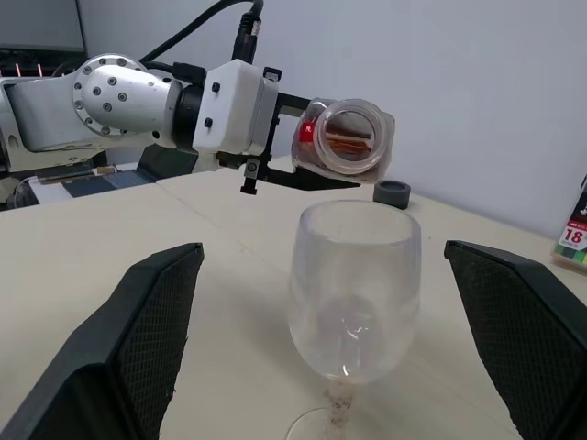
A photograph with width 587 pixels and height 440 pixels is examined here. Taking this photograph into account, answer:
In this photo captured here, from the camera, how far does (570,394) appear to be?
6.1cm

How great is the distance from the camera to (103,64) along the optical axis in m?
0.243

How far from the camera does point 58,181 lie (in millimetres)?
905

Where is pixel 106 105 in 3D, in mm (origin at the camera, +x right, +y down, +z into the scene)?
(-119, -77, 242)

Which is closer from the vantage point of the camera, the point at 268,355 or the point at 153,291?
the point at 153,291

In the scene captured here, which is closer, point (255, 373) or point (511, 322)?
point (511, 322)

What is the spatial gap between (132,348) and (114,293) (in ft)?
0.044

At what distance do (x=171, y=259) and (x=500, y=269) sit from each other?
0.073 meters

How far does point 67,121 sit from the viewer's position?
0.796 feet

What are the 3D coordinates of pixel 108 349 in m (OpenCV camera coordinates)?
(-0.028, 0.020, 0.058)

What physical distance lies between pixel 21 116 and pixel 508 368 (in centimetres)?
29.1

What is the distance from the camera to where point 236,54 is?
229 millimetres

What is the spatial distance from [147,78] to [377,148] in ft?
0.521

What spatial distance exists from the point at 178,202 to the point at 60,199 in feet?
1.189

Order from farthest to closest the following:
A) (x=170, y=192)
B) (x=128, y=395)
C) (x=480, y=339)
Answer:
(x=170, y=192), (x=480, y=339), (x=128, y=395)

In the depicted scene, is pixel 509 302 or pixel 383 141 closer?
pixel 509 302

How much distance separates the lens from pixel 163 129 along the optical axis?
0.802 feet

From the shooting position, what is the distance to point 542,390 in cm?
6.5

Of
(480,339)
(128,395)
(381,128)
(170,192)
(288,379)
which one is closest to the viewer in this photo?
(128,395)

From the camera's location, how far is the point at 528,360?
68mm

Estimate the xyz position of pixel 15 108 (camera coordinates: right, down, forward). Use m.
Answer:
(-0.176, -0.074, 0.237)

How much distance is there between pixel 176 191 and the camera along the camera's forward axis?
0.718 metres

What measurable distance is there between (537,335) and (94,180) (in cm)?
101.6
